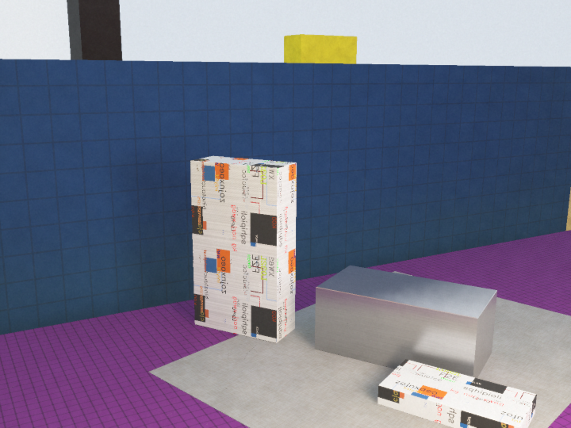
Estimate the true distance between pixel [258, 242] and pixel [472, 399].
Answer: 13 in
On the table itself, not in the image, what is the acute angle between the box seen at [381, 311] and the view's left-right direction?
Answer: 30°
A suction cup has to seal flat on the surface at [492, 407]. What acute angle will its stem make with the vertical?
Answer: 0°
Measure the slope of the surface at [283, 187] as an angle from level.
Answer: 90°
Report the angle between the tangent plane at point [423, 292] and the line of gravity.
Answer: 90°
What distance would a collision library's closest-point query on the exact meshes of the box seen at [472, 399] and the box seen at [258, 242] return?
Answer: 7 in
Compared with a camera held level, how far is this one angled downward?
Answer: 13°
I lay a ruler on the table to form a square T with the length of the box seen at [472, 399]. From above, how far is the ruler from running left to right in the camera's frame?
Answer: 57°
